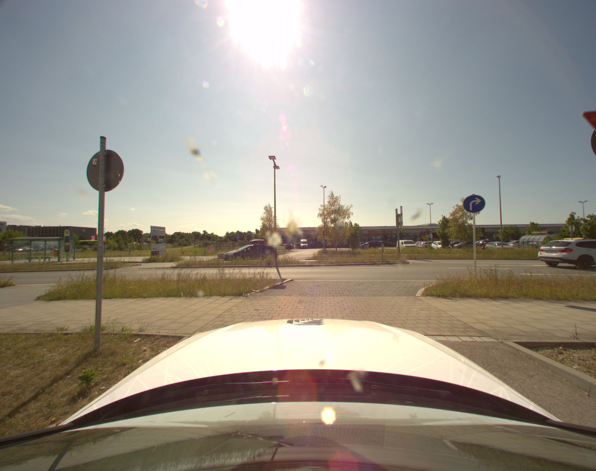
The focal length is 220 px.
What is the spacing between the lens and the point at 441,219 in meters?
32.0

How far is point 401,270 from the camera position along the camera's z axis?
37.8ft

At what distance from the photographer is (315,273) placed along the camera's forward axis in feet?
36.0

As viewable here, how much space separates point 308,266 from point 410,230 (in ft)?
231

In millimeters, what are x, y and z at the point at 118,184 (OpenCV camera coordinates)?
(-2599, -693, 3162)

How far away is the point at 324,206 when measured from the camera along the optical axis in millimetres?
29044

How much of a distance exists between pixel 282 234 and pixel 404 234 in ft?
124

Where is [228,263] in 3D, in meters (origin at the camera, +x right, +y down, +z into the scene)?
(-4.91, 1.94, 14.84)

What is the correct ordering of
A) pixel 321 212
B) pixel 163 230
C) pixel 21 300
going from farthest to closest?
pixel 321 212 → pixel 163 230 → pixel 21 300

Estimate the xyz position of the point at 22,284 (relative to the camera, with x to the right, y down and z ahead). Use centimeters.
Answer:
(-1273, 226, 1014)

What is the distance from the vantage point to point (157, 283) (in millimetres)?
8077

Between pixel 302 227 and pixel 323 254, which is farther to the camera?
pixel 302 227

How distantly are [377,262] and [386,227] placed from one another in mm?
59474

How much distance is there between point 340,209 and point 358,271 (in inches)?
705

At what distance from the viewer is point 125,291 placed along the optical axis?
7025 millimetres

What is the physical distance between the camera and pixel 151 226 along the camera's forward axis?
21.8m

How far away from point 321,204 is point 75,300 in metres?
25.1

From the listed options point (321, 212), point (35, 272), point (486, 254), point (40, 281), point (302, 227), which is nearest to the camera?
point (40, 281)

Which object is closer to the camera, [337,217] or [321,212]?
[337,217]

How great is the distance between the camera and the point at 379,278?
9.50 meters

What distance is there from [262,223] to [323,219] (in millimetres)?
8546

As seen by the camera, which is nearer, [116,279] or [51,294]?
[51,294]

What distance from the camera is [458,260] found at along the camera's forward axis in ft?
55.9
